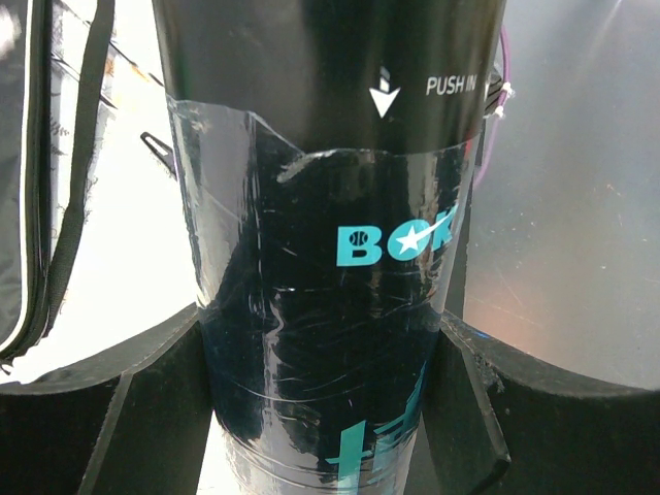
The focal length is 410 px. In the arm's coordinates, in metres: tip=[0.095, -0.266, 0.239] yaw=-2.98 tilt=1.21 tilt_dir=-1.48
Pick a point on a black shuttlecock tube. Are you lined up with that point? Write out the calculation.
Black shuttlecock tube: at (326, 116)
Spot straight below the gripper: (318, 300)
Gap right in the picture ≈ -0.016 m
Gap up in the picture ≈ 0.008 m
Picture right, in the arm's axes = (cos(yaw), sin(yaw)) = (cos(-2.98), sin(-2.98)) = (-0.987, -0.161)
Picture up, in the arm's axes = (-sin(yaw), cos(yaw)) = (0.161, -0.987)
Move = gap right × picture right + gap up × picture up = -0.016 × (-0.987, -0.161) + 0.008 × (0.161, -0.987) = (0.017, -0.005) m
Target = tip + move = (0.095, -0.266) + (0.017, -0.005) = (0.112, -0.271) m
Distance to move = √(0.017² + (-0.005)²) = 0.018 m
Lined up (within 0.02 m)? 0.018 < 0.02, so yes
